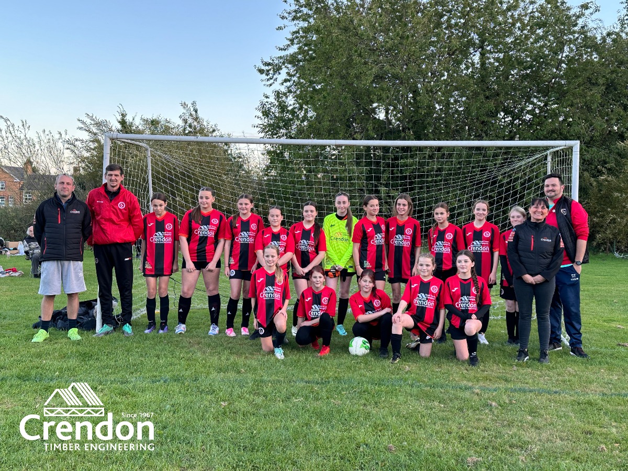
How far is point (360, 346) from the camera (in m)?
4.508
